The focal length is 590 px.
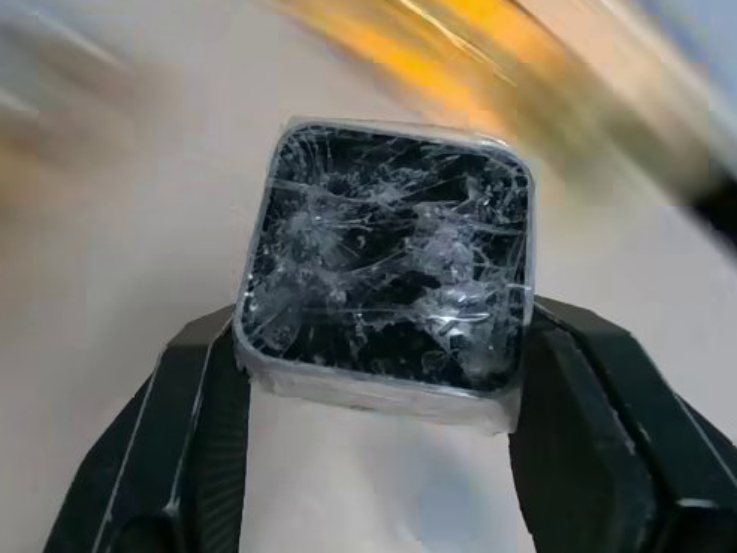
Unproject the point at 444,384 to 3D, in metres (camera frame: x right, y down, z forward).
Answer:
(0.010, 0.015, 0.081)

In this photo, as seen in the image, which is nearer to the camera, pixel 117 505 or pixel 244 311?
pixel 117 505

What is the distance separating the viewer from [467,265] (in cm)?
8.8

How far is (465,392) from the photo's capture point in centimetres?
8.1

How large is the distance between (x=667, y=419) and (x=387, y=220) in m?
0.05

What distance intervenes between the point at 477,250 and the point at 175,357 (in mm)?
46

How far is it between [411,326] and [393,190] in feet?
0.07

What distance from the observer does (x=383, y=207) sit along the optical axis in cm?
9.3

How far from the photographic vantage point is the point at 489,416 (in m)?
0.09

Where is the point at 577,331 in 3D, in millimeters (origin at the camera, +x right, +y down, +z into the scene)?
(27, 7, 80)

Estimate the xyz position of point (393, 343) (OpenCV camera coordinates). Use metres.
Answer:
(0.003, 0.009, 0.083)

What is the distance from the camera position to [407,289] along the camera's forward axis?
0.283 ft

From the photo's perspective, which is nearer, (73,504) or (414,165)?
(73,504)

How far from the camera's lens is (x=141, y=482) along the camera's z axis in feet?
0.19

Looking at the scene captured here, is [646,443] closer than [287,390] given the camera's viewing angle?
Yes

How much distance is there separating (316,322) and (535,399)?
0.03 metres

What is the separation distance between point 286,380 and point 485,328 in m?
0.03

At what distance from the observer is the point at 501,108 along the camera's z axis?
391 mm

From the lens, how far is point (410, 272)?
0.287ft

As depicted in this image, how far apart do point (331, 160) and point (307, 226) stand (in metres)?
0.01

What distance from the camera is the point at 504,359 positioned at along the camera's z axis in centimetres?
8.3
